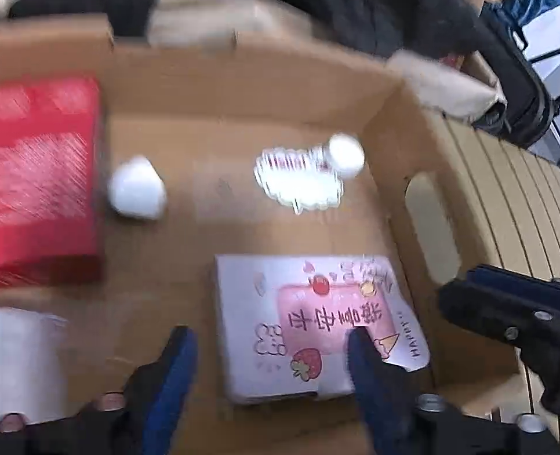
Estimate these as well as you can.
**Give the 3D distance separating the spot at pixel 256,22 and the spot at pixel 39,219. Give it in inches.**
~10.2 inches.

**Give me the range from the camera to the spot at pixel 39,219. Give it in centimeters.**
~12.5 centimeters.

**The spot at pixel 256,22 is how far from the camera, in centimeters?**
~29.0 centimeters.

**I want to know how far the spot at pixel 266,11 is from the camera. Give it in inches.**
~11.4 inches.

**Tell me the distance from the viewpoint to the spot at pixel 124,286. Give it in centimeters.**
~16.2 centimeters.

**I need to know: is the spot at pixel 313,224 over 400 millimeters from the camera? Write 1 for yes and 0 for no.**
0

